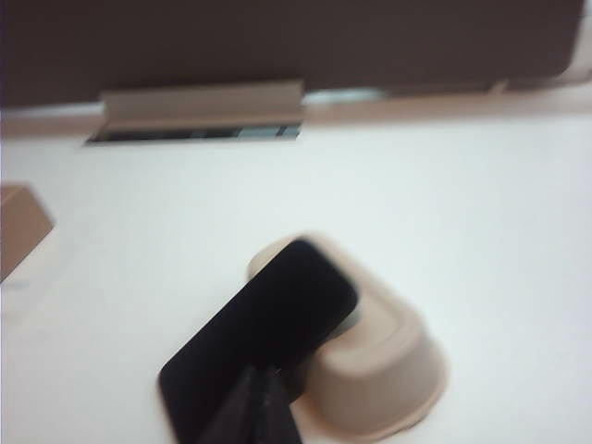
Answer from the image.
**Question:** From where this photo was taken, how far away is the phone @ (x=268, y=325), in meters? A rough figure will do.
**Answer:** 0.30

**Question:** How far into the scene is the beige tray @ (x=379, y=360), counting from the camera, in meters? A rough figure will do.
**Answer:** 0.27

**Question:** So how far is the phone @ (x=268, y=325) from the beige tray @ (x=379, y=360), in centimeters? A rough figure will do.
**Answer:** 8

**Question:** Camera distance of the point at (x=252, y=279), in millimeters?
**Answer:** 331

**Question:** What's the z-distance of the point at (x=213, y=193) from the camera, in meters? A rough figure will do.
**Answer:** 0.55

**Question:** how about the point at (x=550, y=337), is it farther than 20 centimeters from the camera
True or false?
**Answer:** true

